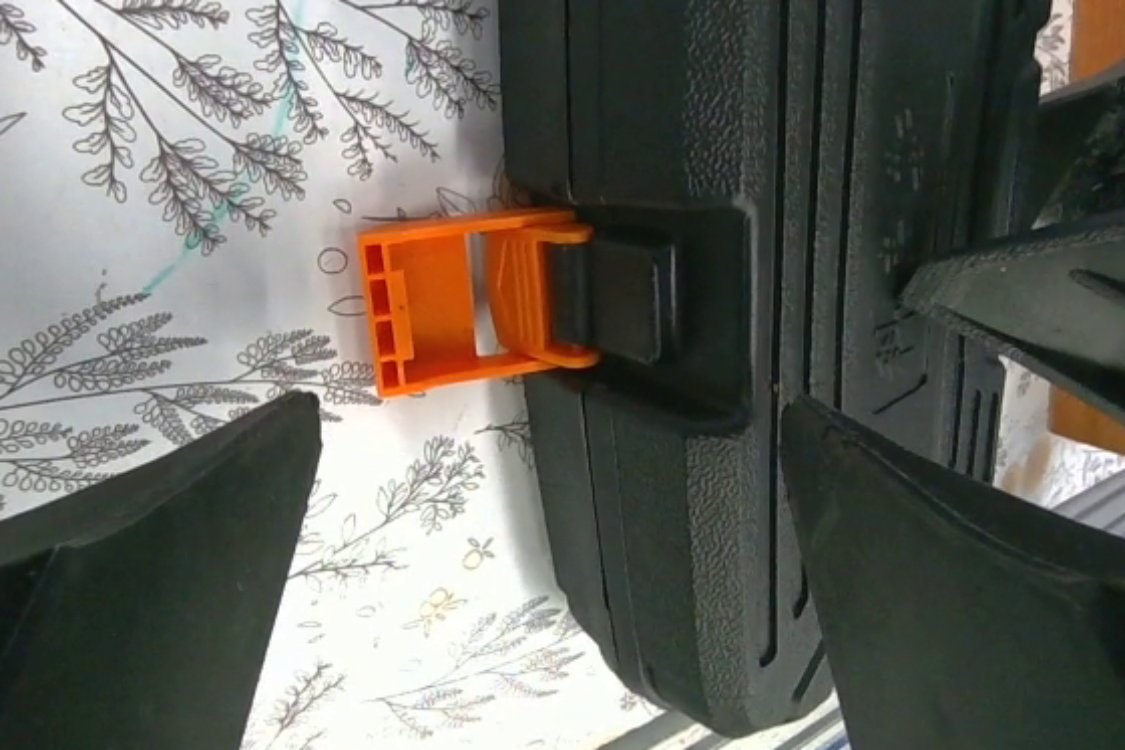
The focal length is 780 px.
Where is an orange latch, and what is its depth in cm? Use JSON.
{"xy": [420, 286], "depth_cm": 16.9}
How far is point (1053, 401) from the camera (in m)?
0.459
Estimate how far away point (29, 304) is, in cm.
13.1
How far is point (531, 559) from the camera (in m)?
0.218
